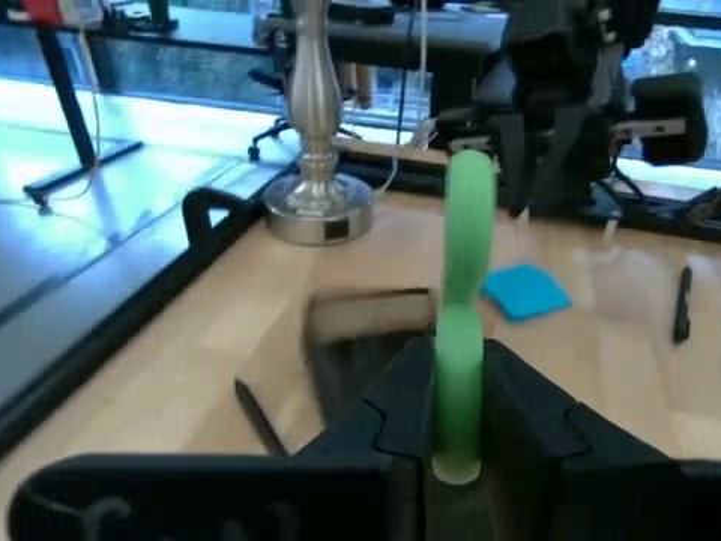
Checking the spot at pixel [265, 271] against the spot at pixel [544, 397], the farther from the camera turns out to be the spot at pixel [265, 271].
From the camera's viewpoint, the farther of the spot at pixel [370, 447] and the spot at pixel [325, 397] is the spot at pixel [325, 397].
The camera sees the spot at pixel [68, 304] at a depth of 1866 millimeters.
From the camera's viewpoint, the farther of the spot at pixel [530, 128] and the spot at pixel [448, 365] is the spot at pixel [530, 128].
